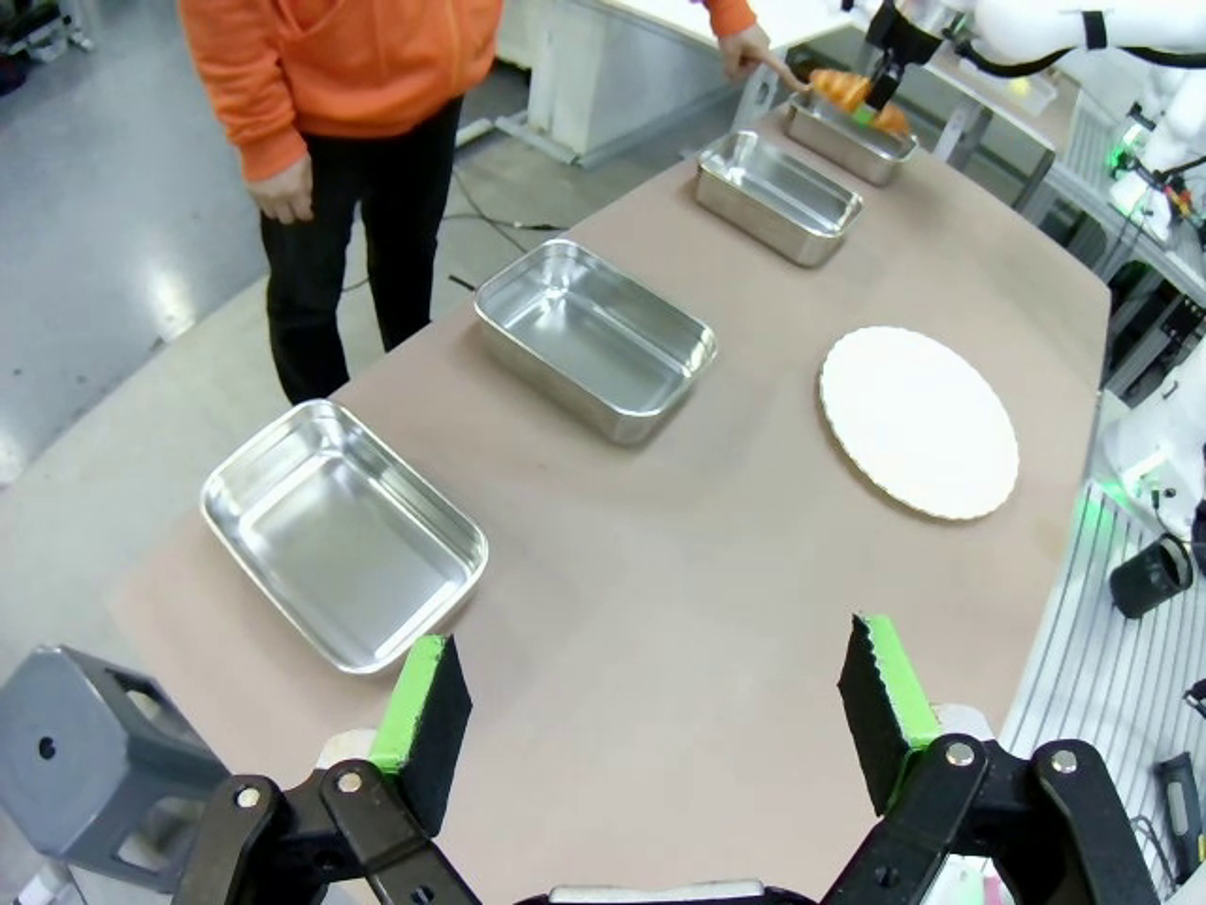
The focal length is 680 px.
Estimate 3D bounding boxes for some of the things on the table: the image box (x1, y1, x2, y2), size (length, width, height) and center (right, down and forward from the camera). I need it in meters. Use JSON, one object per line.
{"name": "silver metal tray", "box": [202, 400, 488, 673], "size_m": [0.178, 0.130, 0.045], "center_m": [-0.183, 0.055, 0.445]}
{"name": "silver metal tray", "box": [477, 239, 716, 445], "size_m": [0.186, 0.137, 0.052], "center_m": [-0.012, -0.093, 0.570]}

